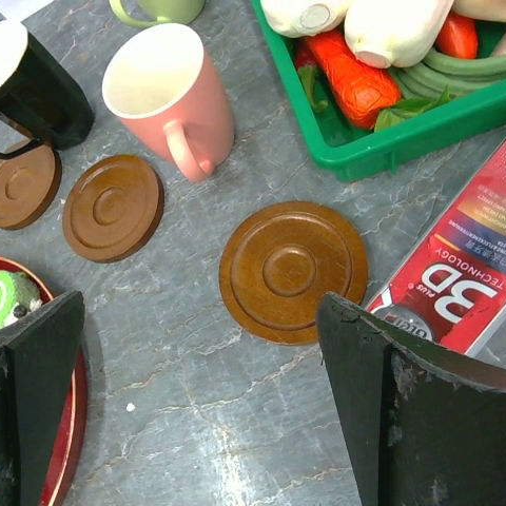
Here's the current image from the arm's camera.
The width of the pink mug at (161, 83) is 7.4 cm.
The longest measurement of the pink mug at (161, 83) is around 11.8 cm.
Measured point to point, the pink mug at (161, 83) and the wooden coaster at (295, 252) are 17.3 cm apart.
